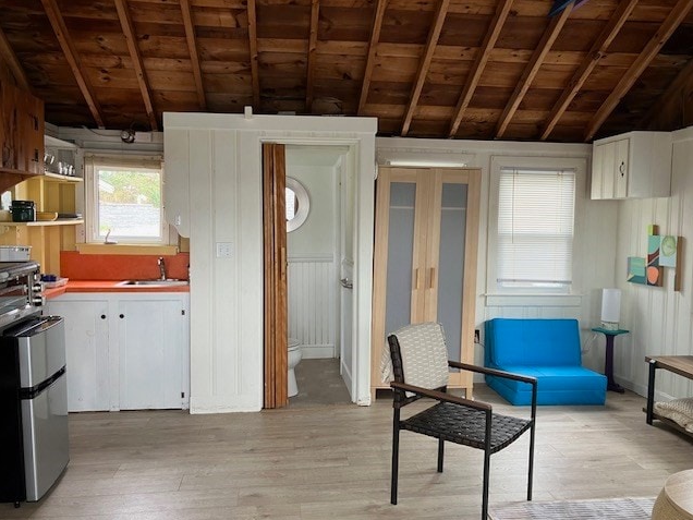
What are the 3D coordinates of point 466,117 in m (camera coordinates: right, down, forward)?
(1.04, -1.23, 4.81)

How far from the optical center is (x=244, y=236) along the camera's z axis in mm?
4207

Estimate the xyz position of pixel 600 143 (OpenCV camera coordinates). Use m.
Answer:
(2.20, -1.01, 4.83)

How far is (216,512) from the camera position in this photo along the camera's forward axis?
9.22 feet

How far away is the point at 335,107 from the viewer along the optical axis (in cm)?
459

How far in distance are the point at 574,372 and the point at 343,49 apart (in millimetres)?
3143

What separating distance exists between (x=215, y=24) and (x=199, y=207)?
50.6 inches

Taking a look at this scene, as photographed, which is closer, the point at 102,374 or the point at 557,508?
the point at 557,508

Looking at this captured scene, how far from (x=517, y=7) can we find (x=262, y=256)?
2535 mm

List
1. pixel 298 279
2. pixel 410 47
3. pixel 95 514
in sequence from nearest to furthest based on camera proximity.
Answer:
1. pixel 95 514
2. pixel 410 47
3. pixel 298 279

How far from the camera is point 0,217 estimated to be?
12.1 feet

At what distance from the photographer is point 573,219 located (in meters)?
5.12

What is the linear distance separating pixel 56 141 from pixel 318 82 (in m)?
2.03

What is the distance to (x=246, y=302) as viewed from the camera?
4234 millimetres

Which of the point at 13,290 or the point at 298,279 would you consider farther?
the point at 298,279

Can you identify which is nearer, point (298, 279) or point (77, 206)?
point (77, 206)

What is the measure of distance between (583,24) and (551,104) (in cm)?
78

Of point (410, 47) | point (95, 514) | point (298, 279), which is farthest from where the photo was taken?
point (298, 279)

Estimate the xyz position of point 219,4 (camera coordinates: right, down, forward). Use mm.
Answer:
(-847, -1702, 3724)

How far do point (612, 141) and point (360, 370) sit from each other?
9.29 ft

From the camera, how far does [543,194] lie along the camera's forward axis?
509 centimetres

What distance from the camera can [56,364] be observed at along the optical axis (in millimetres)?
3070

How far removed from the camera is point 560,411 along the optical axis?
4.36m
